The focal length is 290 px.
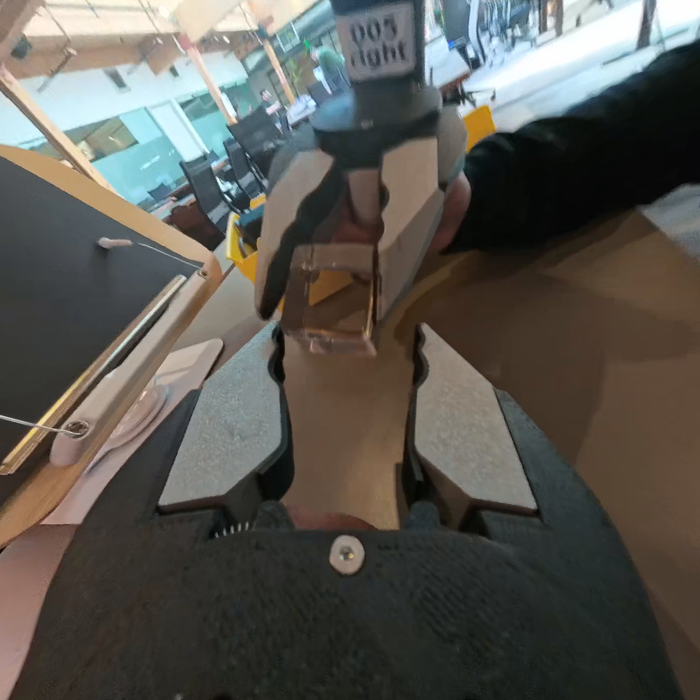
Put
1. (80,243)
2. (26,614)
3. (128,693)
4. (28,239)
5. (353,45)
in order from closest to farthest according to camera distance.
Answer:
(128,693), (353,45), (26,614), (28,239), (80,243)

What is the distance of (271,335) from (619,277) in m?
0.243

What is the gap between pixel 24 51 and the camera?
158.00 inches

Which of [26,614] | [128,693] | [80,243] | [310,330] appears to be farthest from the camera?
[80,243]

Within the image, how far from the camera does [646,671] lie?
0.041m

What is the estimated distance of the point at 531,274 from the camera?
244mm

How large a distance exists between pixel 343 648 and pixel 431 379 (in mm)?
69

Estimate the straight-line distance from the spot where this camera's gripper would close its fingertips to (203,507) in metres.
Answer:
0.107

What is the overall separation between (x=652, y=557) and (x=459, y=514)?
11.3cm

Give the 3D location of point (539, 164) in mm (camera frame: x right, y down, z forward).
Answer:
(150, -148, 233)

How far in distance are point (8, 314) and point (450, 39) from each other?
18.992 feet

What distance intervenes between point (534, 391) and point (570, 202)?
0.178 m

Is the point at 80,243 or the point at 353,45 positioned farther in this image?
the point at 80,243

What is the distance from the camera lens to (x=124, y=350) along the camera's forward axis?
23.9 cm

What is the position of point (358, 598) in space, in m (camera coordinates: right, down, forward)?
(0.001, 0.038, 0.045)

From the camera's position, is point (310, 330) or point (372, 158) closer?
point (310, 330)

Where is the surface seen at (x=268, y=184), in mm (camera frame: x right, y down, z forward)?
(-41, -83, 147)

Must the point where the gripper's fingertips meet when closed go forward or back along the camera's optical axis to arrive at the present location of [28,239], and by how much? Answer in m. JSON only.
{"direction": "forward", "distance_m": 0.098}

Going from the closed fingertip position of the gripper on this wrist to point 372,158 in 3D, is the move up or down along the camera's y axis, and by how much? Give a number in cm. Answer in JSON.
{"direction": "up", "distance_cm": 9.0}

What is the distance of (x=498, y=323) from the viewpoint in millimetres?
224

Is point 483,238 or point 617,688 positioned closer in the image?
point 617,688

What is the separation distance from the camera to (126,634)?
0.136 ft

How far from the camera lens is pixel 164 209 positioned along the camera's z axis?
123.34 inches

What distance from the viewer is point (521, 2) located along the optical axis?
4.097 metres

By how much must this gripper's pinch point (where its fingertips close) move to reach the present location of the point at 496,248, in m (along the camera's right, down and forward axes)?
(0.145, -0.086, 0.139)

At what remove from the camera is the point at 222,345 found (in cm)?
38.6

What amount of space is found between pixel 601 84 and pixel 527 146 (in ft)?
11.715
